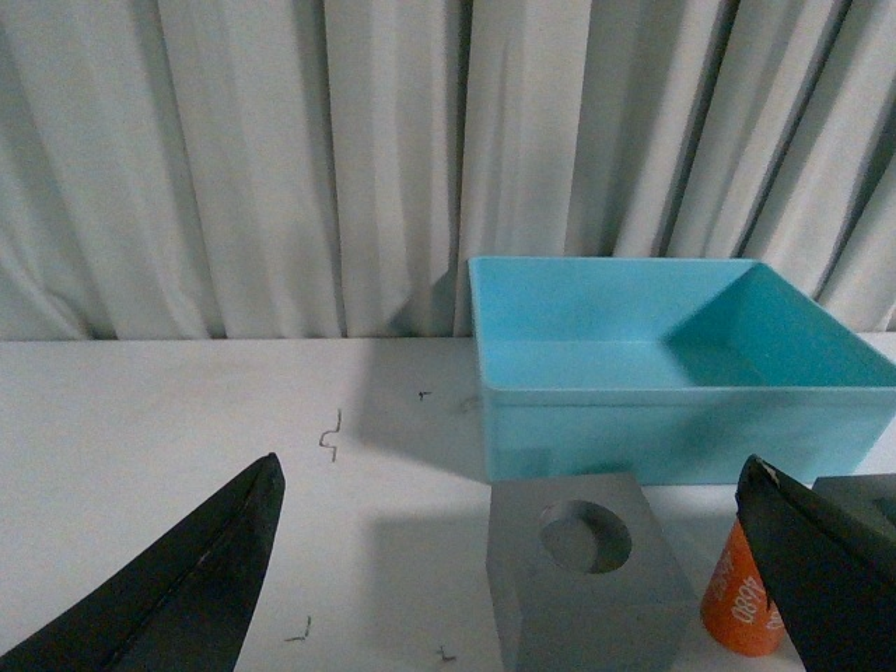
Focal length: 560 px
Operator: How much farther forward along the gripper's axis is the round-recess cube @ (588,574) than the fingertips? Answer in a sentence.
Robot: Counting only the direction the gripper points, the round-recess cube @ (588,574) is ahead of the jaw tips by 11.0 centimeters.
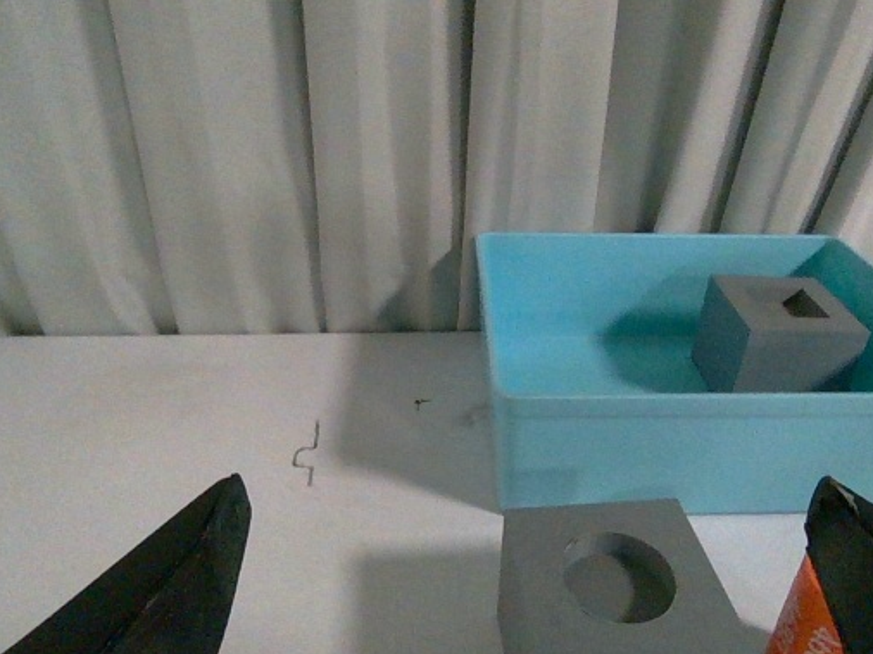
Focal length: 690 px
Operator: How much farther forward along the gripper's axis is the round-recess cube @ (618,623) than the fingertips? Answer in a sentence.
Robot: Counting only the direction the gripper points, the round-recess cube @ (618,623) is ahead of the jaw tips by 11.1 centimeters.
